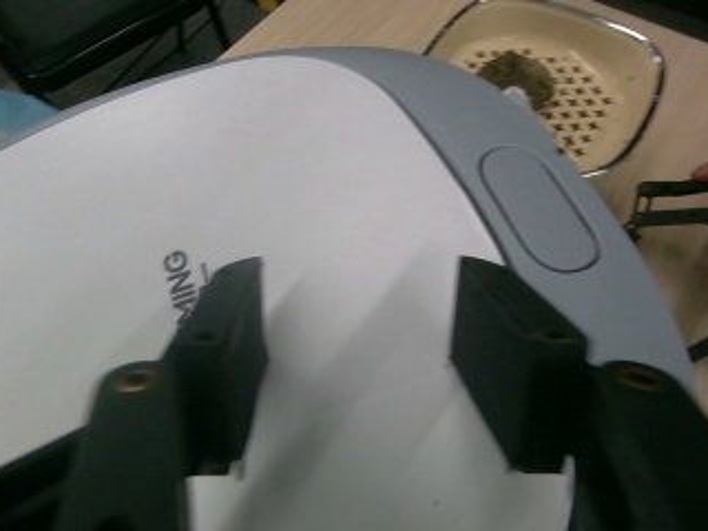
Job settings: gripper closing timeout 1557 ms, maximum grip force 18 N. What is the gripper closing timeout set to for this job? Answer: The gripper closing timeout is set to 1557 ms.
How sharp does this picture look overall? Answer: The picture is rather soft and grainy, with little fine detail.
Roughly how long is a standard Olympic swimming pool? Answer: 50 metres
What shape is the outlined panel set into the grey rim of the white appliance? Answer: An elongated oval
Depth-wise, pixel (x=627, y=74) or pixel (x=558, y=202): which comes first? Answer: pixel (x=558, y=202)
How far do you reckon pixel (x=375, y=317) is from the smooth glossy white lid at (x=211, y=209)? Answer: 5.9 centimetres
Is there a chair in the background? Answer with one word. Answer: Yes
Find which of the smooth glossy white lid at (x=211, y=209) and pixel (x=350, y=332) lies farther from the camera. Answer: the smooth glossy white lid at (x=211, y=209)
